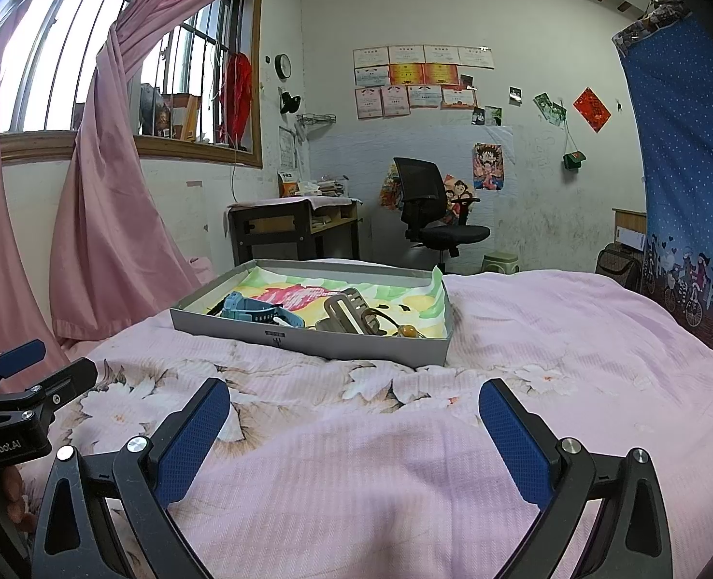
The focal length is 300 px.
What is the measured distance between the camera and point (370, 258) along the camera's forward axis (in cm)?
237.1

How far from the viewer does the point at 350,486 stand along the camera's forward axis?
5.13 inches

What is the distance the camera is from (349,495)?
0.406 ft

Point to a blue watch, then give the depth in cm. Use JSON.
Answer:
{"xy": [257, 311], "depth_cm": 35.1}

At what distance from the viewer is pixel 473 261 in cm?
221.5

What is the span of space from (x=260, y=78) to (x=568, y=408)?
198.4cm

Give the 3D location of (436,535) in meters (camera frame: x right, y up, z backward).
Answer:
(0.039, -0.116, -0.101)

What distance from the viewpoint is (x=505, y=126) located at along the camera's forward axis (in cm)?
186.0

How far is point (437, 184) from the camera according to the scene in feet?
6.58

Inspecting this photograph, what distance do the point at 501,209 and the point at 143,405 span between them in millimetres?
2394

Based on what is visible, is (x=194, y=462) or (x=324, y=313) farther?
(x=324, y=313)

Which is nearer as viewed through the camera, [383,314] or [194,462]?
[194,462]

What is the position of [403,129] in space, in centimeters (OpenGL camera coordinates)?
(36.4, 124.3, -204.3)

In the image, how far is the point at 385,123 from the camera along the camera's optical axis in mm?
2055

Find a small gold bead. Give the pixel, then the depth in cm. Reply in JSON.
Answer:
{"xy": [409, 331], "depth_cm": 31.3}

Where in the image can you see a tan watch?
[349,313]

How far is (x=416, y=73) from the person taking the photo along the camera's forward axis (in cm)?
187.4

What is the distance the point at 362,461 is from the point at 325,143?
2408mm

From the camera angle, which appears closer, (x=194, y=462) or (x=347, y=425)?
(x=194, y=462)

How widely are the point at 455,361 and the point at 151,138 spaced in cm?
108.2
